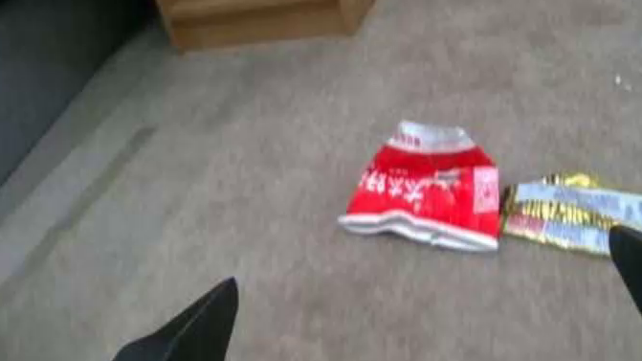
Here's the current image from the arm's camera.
Need to know how long the snack packet seen at x=429, y=188 is before moving on. Answer in a sentence.
=> I'd guess 145 mm.
How far from the camera would you say the snack packet seen at x=429, y=188 is? Tell me briefly.
=> Estimated at 467 mm.
